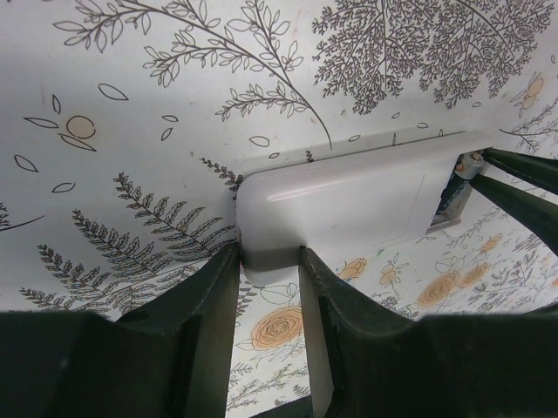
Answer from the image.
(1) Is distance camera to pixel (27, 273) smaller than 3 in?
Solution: No.
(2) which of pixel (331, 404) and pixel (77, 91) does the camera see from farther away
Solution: Pixel (77, 91).
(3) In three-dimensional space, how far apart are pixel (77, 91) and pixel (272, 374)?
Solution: 8.6 in.
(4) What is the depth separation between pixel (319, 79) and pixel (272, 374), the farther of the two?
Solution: 4.8 in.
